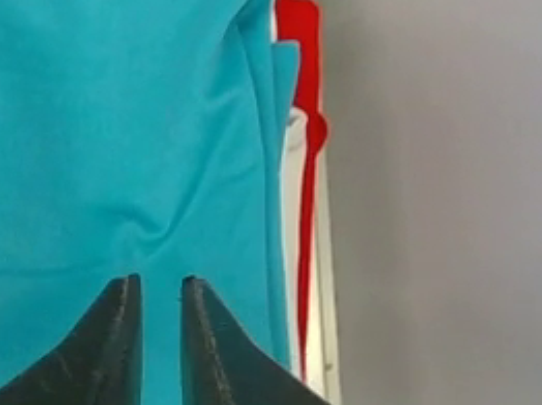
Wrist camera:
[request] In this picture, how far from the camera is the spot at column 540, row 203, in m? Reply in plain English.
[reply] The spot at column 540, row 203 is at a depth of 0.288 meters.
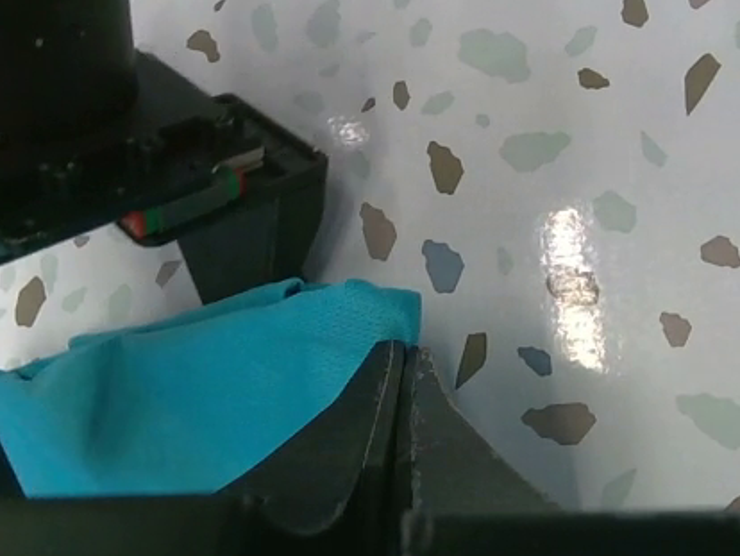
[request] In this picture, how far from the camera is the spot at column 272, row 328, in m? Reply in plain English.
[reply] The spot at column 272, row 328 is at a depth of 0.199 meters.
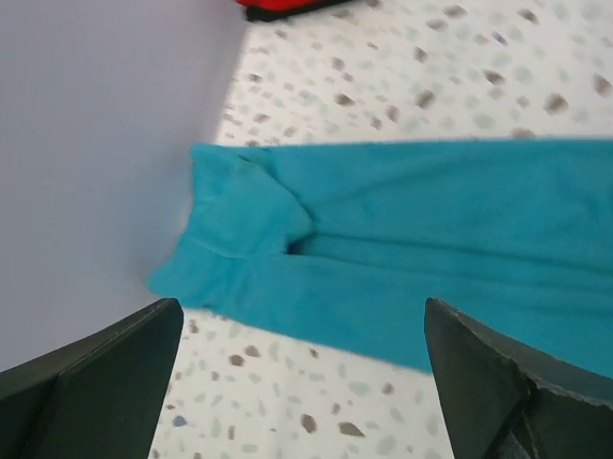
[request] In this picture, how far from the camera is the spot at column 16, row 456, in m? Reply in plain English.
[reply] The spot at column 16, row 456 is at a depth of 0.069 meters.
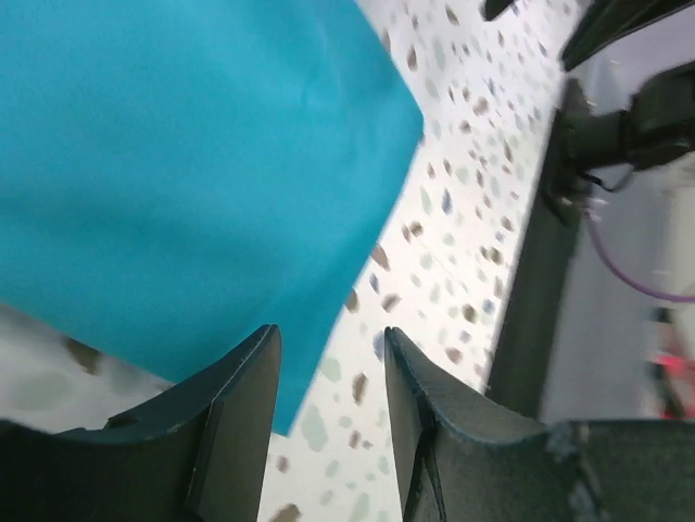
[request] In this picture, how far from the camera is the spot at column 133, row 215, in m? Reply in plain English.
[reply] The spot at column 133, row 215 is at a depth of 0.167 meters.
